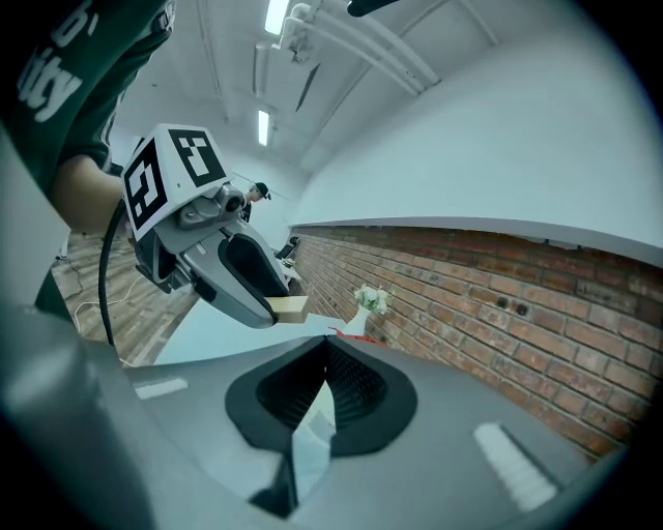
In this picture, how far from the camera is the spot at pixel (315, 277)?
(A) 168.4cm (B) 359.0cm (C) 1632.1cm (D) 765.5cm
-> (A) 168.4cm
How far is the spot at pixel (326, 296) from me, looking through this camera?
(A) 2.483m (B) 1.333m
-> (B) 1.333m
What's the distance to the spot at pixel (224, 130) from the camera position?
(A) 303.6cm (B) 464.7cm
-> (A) 303.6cm
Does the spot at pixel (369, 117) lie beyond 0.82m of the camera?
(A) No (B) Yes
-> (B) Yes
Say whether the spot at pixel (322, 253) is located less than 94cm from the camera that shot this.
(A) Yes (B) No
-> (B) No
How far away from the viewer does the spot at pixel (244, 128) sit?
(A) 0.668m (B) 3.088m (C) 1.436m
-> (B) 3.088m
